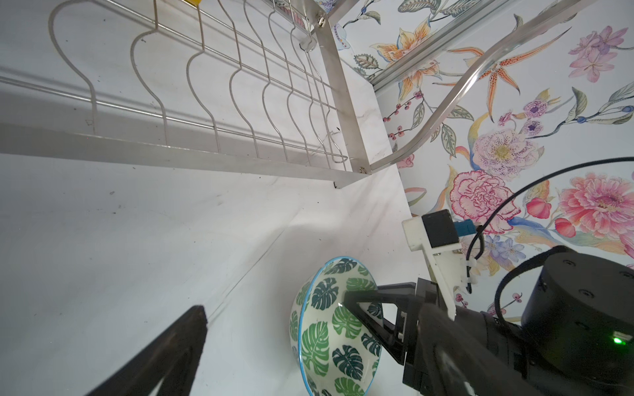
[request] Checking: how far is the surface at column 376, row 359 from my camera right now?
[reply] Approx. 23.9 cm
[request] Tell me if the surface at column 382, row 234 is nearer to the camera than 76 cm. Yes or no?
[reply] Yes
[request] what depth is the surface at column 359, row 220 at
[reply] Approx. 39.3 cm
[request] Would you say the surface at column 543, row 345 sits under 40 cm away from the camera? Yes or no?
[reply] Yes
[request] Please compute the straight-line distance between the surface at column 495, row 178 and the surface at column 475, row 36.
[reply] Approx. 34.5 cm
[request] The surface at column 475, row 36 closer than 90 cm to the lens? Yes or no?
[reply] Yes
